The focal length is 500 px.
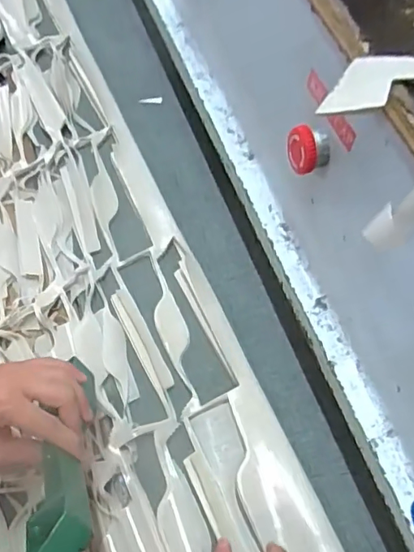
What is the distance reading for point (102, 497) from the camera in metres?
0.459

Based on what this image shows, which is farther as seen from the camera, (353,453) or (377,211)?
(353,453)

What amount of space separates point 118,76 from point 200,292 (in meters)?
0.434

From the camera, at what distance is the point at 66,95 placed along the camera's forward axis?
0.795 metres

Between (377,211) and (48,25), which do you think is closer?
(377,211)

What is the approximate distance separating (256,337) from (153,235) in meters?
0.185

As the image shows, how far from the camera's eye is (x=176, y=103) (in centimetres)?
79.0

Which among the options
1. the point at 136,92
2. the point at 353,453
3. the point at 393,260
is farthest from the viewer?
the point at 136,92

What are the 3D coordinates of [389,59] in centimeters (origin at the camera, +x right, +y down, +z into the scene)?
(10.9, -12.9, 35.9)

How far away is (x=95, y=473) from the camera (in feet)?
1.519

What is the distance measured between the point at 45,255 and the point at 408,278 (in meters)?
0.431

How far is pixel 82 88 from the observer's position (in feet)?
2.673

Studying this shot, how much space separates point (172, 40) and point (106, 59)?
0.210 metres

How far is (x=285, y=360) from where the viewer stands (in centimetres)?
58.4

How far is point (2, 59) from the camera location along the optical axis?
32.79 inches

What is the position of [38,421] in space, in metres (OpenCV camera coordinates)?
(-0.131, 0.113, 0.359)

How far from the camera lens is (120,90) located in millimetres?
837

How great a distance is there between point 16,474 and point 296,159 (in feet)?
1.322

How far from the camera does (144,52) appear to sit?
33.97 inches

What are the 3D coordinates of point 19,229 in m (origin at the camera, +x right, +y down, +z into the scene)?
(-0.254, -0.059, 0.662)

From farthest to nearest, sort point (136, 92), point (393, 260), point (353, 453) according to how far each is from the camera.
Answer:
point (136, 92) → point (353, 453) → point (393, 260)

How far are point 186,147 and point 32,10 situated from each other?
1.372ft
